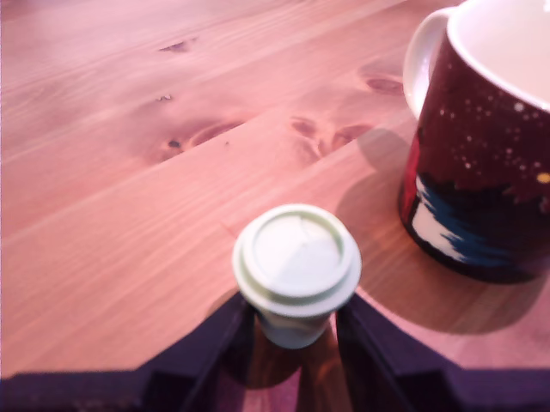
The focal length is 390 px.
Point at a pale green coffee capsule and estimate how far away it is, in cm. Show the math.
Location: (296, 271)
Endpoints: (248, 301), (354, 240)
Span in pixels = √((354 − 248)² + (301 − 240)²) = 122 px
Physical span ≈ 3.3 cm
Depth = focal length × physical span / span in pixels = 390 × 3.3 / 122 = 10.5 cm
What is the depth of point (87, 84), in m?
0.23
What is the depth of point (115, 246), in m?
0.16
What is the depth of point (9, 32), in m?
0.26
